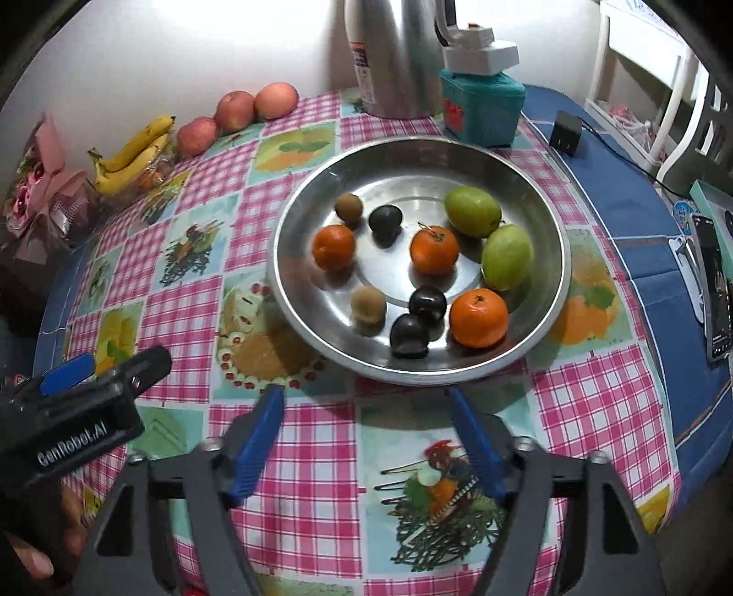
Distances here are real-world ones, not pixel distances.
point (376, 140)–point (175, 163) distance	41.9 centimetres
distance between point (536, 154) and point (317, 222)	27.5 centimetres
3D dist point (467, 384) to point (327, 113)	41.4 centimetres
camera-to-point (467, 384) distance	17.5 centimetres
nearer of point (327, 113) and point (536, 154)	point (536, 154)
